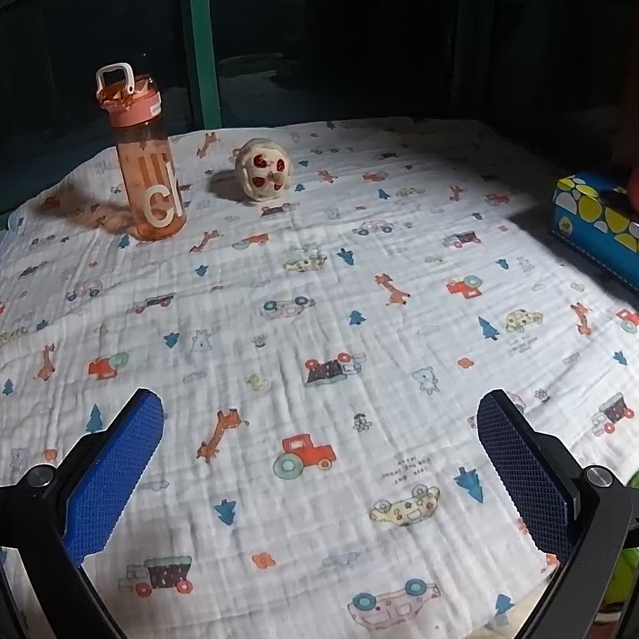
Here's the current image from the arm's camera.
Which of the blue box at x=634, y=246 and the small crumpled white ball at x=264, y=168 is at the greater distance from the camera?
The small crumpled white ball
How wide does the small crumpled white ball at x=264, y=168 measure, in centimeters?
Approximately 8 centimeters
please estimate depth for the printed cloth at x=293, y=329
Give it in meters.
Approximately 0.36 meters
